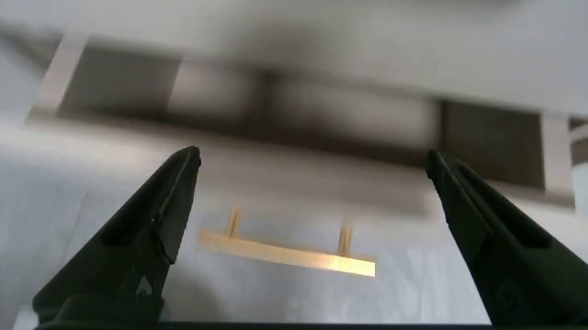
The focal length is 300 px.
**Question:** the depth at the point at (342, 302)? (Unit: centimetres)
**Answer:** 64.0

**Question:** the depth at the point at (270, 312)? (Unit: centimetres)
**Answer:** 64.0

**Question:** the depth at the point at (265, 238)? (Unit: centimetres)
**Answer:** 67.9

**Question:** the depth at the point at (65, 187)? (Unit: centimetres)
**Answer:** 70.5

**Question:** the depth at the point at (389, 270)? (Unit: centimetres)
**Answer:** 65.3

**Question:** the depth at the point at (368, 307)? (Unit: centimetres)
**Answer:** 63.6

